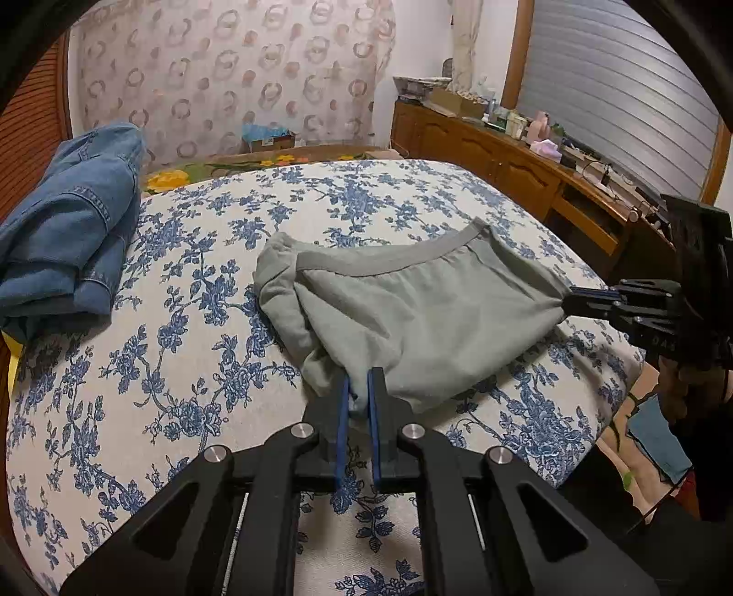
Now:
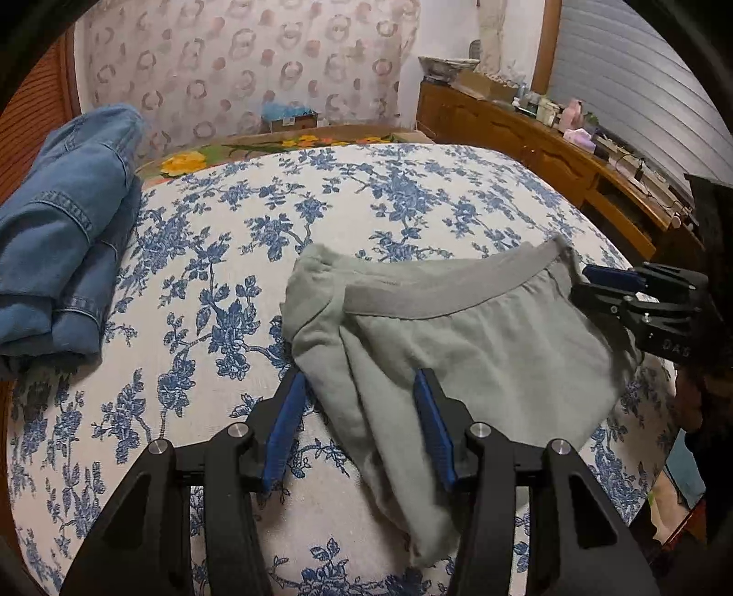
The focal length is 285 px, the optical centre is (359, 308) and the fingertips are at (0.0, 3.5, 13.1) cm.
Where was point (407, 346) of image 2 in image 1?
[342, 292]
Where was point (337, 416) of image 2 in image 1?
[289, 336]
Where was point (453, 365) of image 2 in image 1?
[377, 305]
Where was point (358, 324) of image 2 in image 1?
[305, 276]
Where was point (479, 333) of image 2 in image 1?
[399, 288]
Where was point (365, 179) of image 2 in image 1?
[325, 189]
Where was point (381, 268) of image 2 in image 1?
[329, 250]
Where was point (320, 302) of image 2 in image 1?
[280, 267]
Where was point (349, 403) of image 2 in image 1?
[298, 326]
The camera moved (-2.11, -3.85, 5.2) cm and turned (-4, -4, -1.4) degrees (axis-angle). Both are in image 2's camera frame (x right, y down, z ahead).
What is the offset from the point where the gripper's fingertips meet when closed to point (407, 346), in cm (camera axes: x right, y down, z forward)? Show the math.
Same point in image 1: (342, 292)
Lens distortion: small
Without the rotation = (342, 292) rotated by (4, 4, 1.4) degrees = (363, 272)
Parallax in y = 272 - 346 = -74 px
Pixels from centre = 272 - 308 = -36 px
Depth = (focal length * move down - pixels from centre * move ahead) / parallax = (285 * (-3.85) - (-36) * 5.2) / (-74) = (-1097.25 - (-187.2)) / (-74) = -910.05 / (-74) = 12.3 cm
Right of the camera = (x - centre x) * depth / focal length = (407 - 359) * 12.3 / 285 = 2.1 cm
Down from the camera = (y - centre y) * depth / focal length = (346 - 308) * 12.3 / 285 = 1.6 cm
From the fingertips = (right, down, depth) - fingertips = (2.1, 1.6, 12.3) - (0.0, 3.5, 13.1) = (2.1, -1.9, -0.8) cm
Between the fingers? no
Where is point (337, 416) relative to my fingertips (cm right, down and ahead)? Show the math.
Same point in image 1: (289, 336)
Lens distortion: small
Without the rotation = (289, 336) rotated by (4, 4, 1.4) degrees = (310, 314)
Parallax in y = 314 - 416 = -102 px
Pixels from centre = 314 - 308 = 6 px
Depth = (focal length * move down - pixels from centre * move ahead) / parallax = (285 * (-3.85) - 6 * 5.2) / (-102) = (-1097.25 - 31.2) / (-102) = -1128.45 / (-102) = 11.1 cm
Right of the camera: about -0.9 cm
Down from the camera: about 4.4 cm
From the fingertips = (right, down, depth) - fingertips = (-0.9, 4.4, 11.1) - (0.0, 3.5, 13.1) = (-0.9, 0.9, -2.0) cm
Between the fingers? yes
